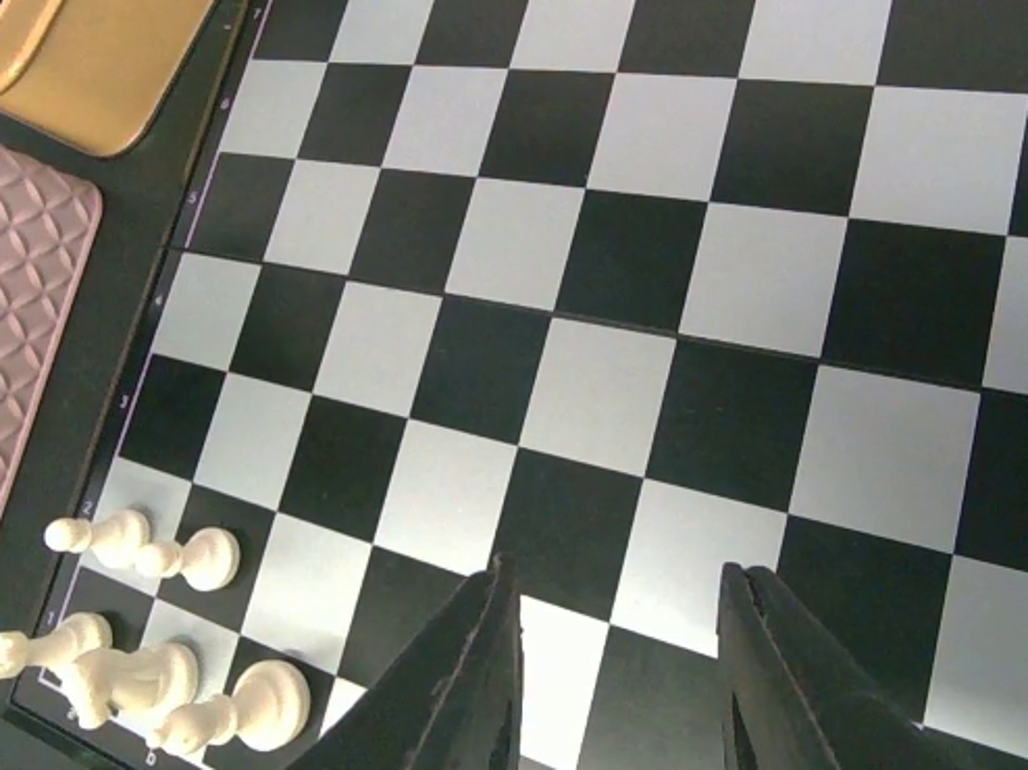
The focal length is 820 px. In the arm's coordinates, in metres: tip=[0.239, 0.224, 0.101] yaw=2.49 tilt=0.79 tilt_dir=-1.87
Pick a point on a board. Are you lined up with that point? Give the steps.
Board: at (679, 204)
Where the gripper would land, going straight down: (740, 594)
Error right in the picture ≈ -0.010 m
Error up in the picture ≈ 0.087 m
Picture right, in the arm's axes = (cos(yaw), sin(yaw)) = (cos(2.49), sin(2.49)) = (-0.795, 0.606)
Picture up, in the arm's axes = (-sin(yaw), cos(yaw)) = (-0.606, -0.795)
Move = error right · picture right + error up · picture up = -0.010 · (-0.795, 0.606) + 0.087 · (-0.606, -0.795) = (-0.045, -0.075) m
New position = tip + move = (0.239, 0.224) + (-0.045, -0.075) = (0.194, 0.149) m
Distance to move = √((-0.045)² + (-0.075)²) = 0.087 m
Lined up (within 0.02 m)? 0.087 ≥ 0.02, so no
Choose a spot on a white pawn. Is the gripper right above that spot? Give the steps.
White pawn: at (267, 708)
Where the gripper would land, going straight down: (740, 594)
Error right in the picture ≈ -0.108 m
Error up in the picture ≈ -0.027 m
Picture right, in the arm's axes = (cos(yaw), sin(yaw)) = (cos(2.49), sin(2.49)) = (-0.795, 0.606)
Picture up, in the arm's axes = (-sin(yaw), cos(yaw)) = (-0.606, -0.795)
Move = error right · picture right + error up · picture up = -0.108 · (-0.795, 0.606) + (-0.027) · (-0.606, -0.795) = (0.102, -0.044) m
New position = tip + move = (0.239, 0.224) + (0.102, -0.044) = (0.341, 0.180) m
Distance to move = √(0.102² + (-0.044)²) = 0.111 m
Lined up (within 0.02 m)? 0.111 ≥ 0.02, so no
